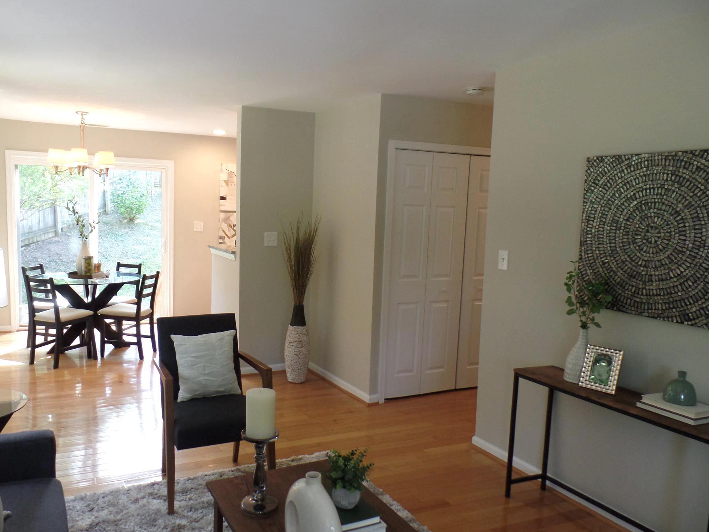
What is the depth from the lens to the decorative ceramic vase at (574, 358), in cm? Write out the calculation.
Opposite edges: (582, 328), (570, 382)
Actual size parallel to the image plane ~ 28.3 cm
Size in the image = sqrt((582 - 570)**2 + (382 - 328)**2) = 55 px
Focal length ~ 550 px
Depth = focal length * actual size / size in the image = 550 * 28.3 / 55 = 283.0 cm
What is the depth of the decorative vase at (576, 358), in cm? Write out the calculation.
Opposite edges: (582, 327), (569, 382)
Actual size parallel to the image plane ~ 28.4 cm
Size in the image = sqrt((582 - 569)**2 + (382 - 327)**2) = 57 px
Depth = focal length * actual size / size in the image = 550 * 28.4 / 57 = 274.0 cm
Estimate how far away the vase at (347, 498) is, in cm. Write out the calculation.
Opposite edges: (330, 496), (360, 496)
Actual size parallel to the image plane ~ 10.5 cm
Size in the image = 360 - 330 = 30 px
Depth = focal length * actual size / size in the image = 550 * 10.5 / 30 = 192.5 cm
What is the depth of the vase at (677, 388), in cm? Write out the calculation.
Opposite edges: (680, 370), (680, 405)
Actual size parallel to the image plane ~ 15.0 cm
Size in the image = 405 - 370 = 35 px
Depth = focal length * actual size / size in the image = 550 * 15.0 / 35 = 235.7 cm
